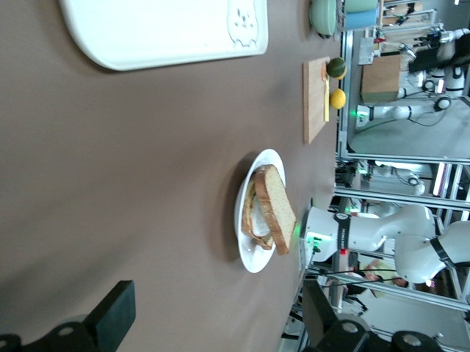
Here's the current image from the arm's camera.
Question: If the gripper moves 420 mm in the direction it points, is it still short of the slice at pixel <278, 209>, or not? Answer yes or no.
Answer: no

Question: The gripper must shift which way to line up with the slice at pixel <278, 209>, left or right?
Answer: right

